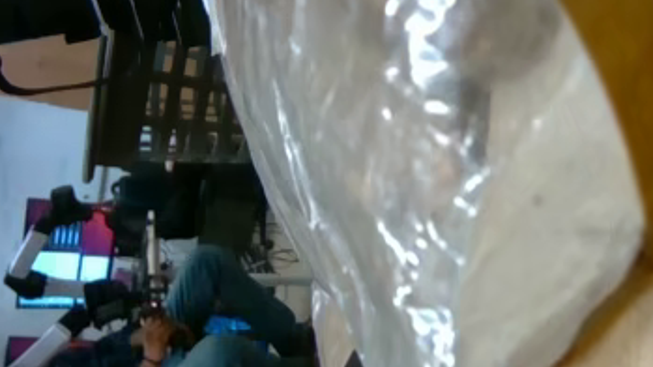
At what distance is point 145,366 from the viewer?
6.828 ft

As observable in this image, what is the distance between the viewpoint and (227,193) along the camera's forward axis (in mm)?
3673

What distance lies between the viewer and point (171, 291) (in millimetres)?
2363

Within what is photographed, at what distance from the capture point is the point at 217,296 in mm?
2351

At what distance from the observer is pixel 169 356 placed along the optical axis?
6.819ft

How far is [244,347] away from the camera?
6.440 ft

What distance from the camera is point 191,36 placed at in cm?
34.7

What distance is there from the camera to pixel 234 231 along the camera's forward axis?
11.959 feet

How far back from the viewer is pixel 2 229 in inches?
144.79

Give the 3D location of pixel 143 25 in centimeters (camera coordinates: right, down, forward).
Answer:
(-9.5, -8.5, 33.8)
